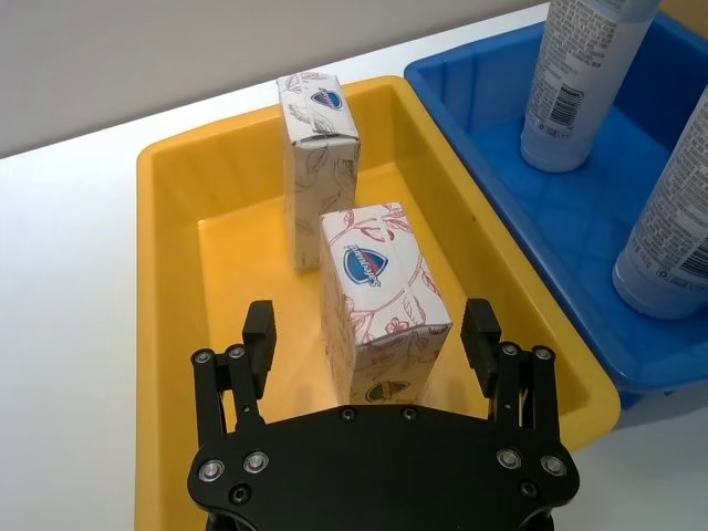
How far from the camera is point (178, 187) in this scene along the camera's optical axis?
0.275 m

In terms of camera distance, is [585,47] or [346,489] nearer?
[346,489]

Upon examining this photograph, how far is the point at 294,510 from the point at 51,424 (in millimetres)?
212

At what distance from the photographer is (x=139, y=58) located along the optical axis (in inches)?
14.02

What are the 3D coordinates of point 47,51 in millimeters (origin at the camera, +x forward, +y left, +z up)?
(327, 232, 163)

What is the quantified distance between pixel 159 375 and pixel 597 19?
27.1 centimetres

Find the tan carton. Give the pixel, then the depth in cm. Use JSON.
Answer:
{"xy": [318, 155], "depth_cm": 17.4}

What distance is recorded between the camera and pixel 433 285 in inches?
5.96

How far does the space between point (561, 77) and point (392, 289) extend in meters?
0.192

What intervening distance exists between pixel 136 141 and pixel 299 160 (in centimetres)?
25.2

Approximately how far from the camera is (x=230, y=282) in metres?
0.273

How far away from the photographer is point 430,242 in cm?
28.5

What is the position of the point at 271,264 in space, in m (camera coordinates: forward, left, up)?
(0.279, 0.052, 0.001)

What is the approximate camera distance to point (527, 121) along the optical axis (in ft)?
0.985

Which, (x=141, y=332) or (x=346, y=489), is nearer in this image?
(x=346, y=489)

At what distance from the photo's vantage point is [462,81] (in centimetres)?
30.0

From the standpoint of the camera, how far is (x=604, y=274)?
262 mm

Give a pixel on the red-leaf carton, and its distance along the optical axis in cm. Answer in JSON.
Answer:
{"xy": [383, 297], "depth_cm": 14.8}

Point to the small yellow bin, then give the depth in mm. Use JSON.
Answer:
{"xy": [177, 221], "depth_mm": 267}
